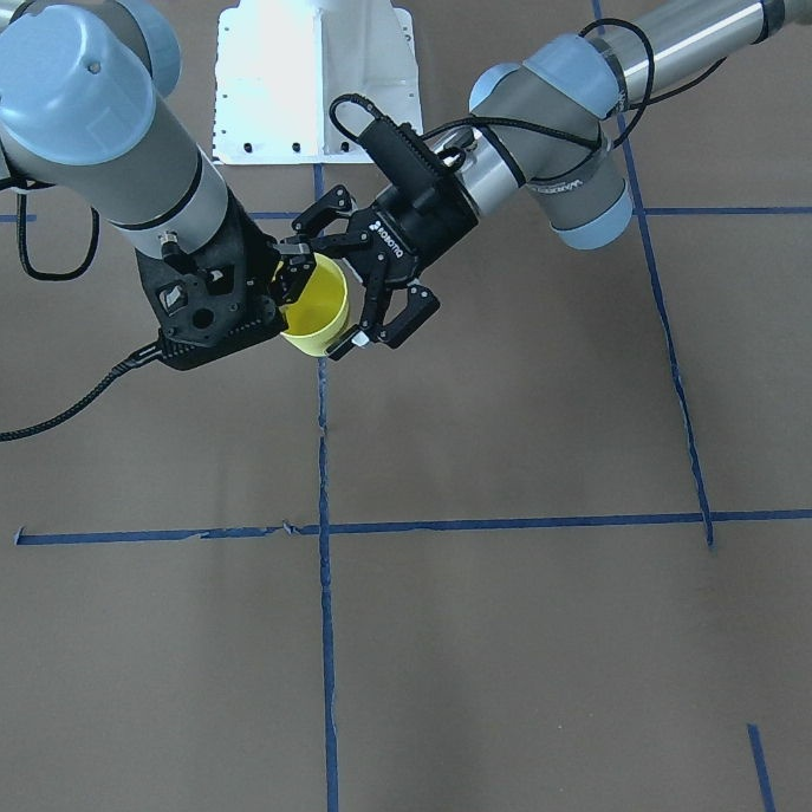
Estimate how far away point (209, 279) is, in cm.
54.2
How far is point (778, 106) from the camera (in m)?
1.11
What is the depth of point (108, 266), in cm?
95.2
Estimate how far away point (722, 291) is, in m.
0.97
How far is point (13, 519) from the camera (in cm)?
82.5
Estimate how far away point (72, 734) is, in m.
0.75
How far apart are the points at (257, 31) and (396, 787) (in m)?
0.86
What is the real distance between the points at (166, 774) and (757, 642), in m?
0.58
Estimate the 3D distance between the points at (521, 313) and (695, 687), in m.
0.44
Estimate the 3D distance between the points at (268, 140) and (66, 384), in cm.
39.6
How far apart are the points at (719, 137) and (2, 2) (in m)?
0.87
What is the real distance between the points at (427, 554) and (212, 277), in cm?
39.9
